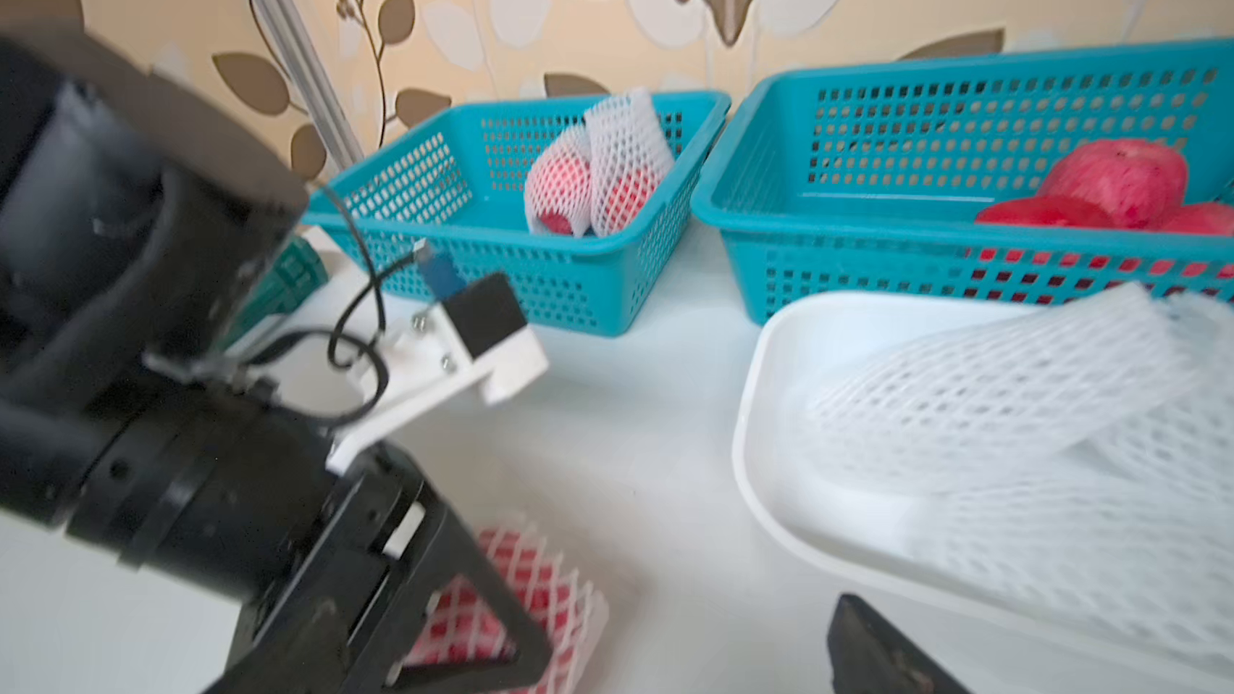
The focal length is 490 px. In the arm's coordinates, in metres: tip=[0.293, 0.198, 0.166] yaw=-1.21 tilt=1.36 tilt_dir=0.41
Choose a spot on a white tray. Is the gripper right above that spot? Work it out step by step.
White tray: pixel (833, 525)
Going straight down, the gripper lands: below the picture
Error right in the picture ≈ 0.102 m
Error up in the picture ≈ 0.101 m
Picture right, in the arm's axes = (cos(yaw), sin(yaw)) = (cos(-1.21), sin(-1.21)) = (0.353, -0.936)
Picture up, in the arm's axes = (-sin(yaw), cos(yaw)) = (0.936, 0.353)
Move = error right × picture right + error up × picture up = 0.102 × (0.353, -0.936) + 0.101 × (0.936, 0.353) = (0.131, -0.060) m
Goal = tip + move = (0.293, 0.198) + (0.131, -0.060) = (0.424, 0.138) m
Length of the move = √(0.131² + (-0.060)²) = 0.144 m
Lined up (within 0.02 m)? 0.144 ≥ 0.02, so no
